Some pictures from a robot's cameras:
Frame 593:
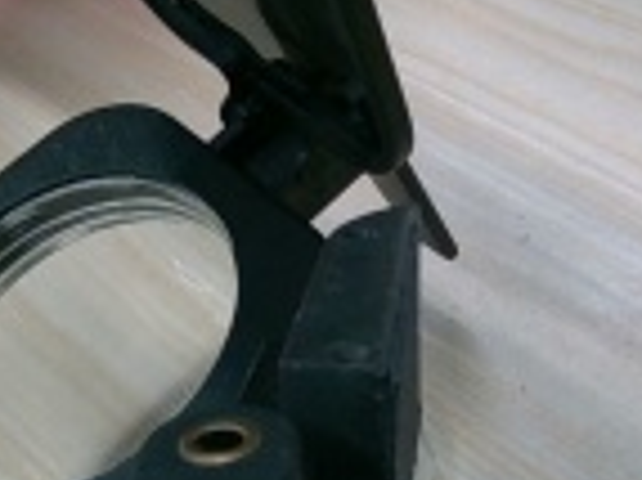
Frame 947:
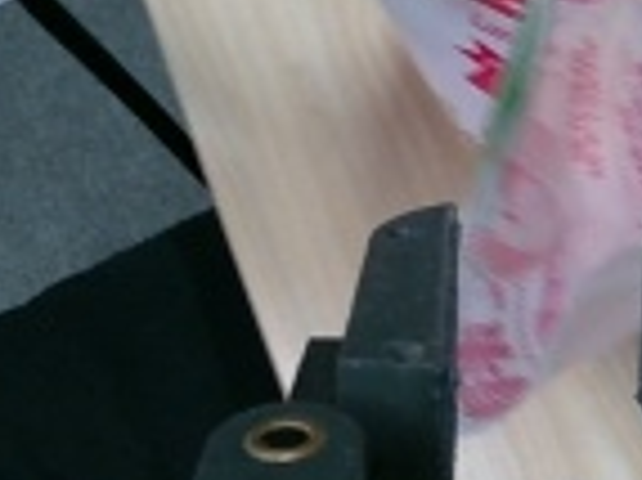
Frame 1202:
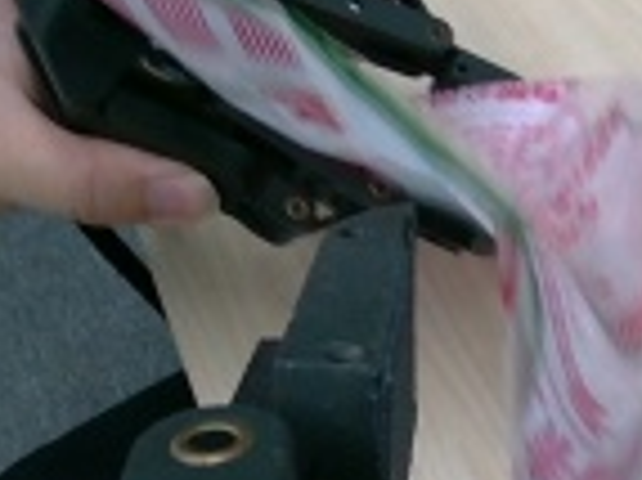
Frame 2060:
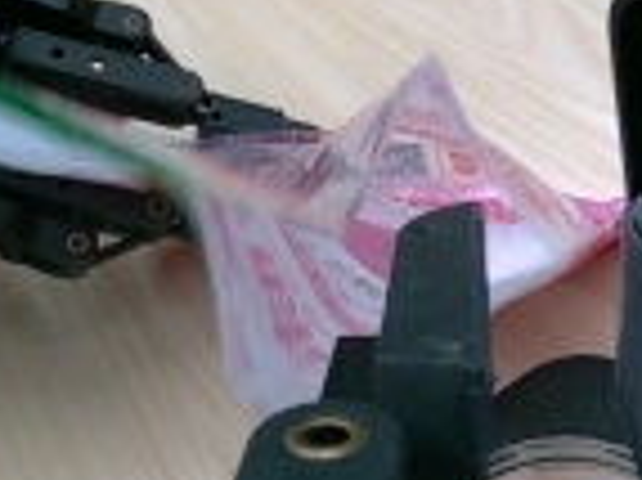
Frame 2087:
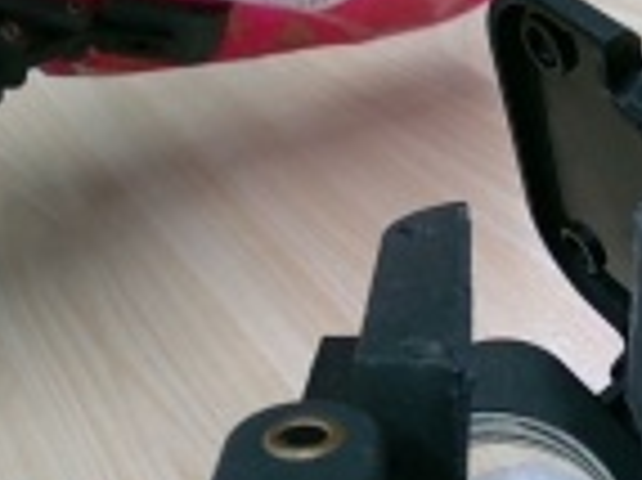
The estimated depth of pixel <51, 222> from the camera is 39 cm.
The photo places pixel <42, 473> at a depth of 32 cm.
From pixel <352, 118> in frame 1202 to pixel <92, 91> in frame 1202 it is 7 cm.
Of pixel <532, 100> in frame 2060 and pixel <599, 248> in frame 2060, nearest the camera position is pixel <599, 248> in frame 2060.
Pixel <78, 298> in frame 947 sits 43 cm from the camera.
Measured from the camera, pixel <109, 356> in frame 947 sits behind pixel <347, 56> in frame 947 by 9 cm.
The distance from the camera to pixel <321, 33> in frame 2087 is 32 cm.
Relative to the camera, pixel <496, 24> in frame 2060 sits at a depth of 36 cm.
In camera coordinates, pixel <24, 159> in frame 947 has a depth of 120 cm.
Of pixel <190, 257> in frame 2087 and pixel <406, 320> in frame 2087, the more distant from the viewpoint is pixel <190, 257> in frame 2087.
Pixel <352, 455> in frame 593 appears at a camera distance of 7 cm.
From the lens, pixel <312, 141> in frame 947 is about 30 cm away.
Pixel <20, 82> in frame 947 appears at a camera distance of 125 cm.
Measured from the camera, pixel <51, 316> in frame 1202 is 119 cm away.
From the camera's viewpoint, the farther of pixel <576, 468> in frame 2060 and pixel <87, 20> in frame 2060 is pixel <87, 20> in frame 2060.
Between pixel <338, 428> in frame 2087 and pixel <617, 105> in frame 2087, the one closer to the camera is pixel <338, 428> in frame 2087.
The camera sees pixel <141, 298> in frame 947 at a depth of 42 cm.
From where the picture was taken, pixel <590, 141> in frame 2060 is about 31 cm away.
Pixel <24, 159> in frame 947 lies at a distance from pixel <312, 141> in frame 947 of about 96 cm.
